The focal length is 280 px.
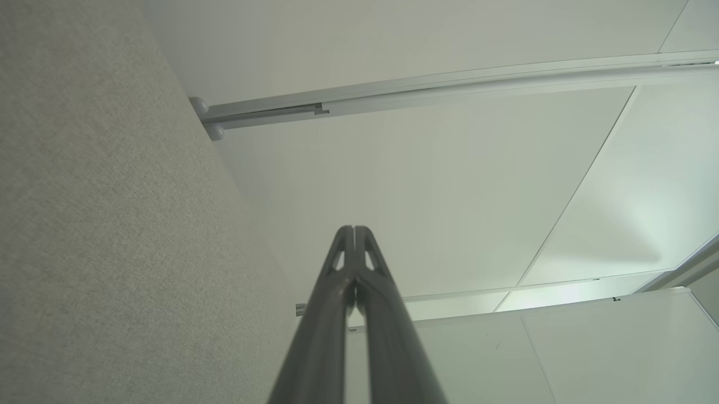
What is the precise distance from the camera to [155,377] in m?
0.212

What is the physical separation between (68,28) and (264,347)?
47.1cm

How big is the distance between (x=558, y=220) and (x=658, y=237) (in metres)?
0.460

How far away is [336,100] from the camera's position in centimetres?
59.7

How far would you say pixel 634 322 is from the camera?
0.925 meters

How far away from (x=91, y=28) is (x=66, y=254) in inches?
6.21

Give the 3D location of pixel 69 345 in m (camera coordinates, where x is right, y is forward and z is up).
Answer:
(-0.167, 0.149, -0.085)

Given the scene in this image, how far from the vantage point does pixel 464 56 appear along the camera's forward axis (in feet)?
1.820

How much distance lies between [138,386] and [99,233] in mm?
118

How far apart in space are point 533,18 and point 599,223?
2.487ft

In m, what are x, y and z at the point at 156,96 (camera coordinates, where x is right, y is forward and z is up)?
(-0.188, 0.250, 0.096)

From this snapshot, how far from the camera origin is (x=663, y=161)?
0.725 meters

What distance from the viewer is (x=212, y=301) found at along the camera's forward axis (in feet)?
1.005

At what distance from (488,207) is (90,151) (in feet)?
2.952

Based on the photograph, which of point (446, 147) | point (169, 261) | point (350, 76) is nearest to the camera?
point (169, 261)

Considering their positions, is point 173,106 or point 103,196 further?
point 173,106

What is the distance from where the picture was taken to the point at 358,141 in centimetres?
70.0

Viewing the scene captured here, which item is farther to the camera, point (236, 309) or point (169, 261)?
point (236, 309)

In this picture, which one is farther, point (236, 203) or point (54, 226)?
point (236, 203)

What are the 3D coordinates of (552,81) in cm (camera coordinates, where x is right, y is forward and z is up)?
(41.1, 57.1, 25.0)

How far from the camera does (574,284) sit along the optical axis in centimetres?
117.3

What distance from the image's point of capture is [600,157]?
72.0cm

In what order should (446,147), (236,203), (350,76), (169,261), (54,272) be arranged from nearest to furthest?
(54,272)
(169,261)
(236,203)
(350,76)
(446,147)
